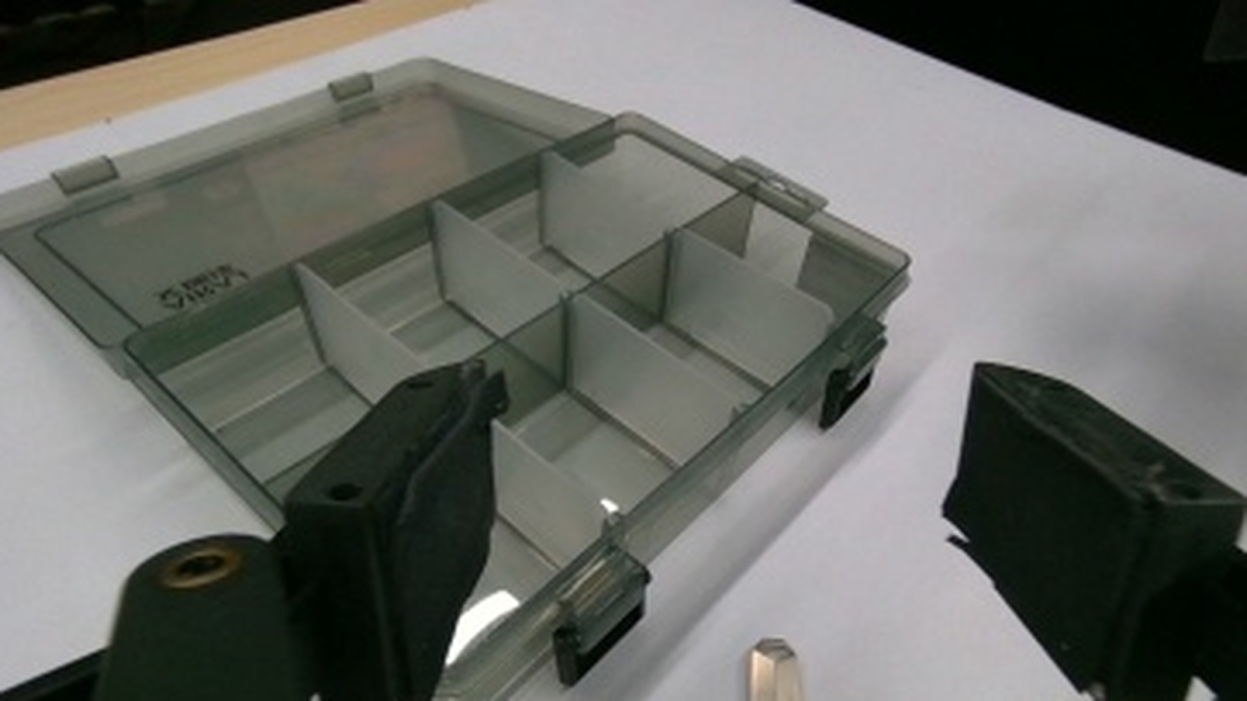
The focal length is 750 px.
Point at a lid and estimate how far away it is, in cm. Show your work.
Location: (153, 226)
Opposite edges: (34, 279), (528, 89)
Span in pixels = sqrt((528 - 34)^2 + (279 - 89)^2) = 529 px
True span ≈ 19.8 cm
Depth = focal length * true span / span in pixels = 750 * 19.8 / 529 = 28.1 cm
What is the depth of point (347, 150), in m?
0.321
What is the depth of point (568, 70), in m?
0.403
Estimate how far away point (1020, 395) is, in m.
0.094
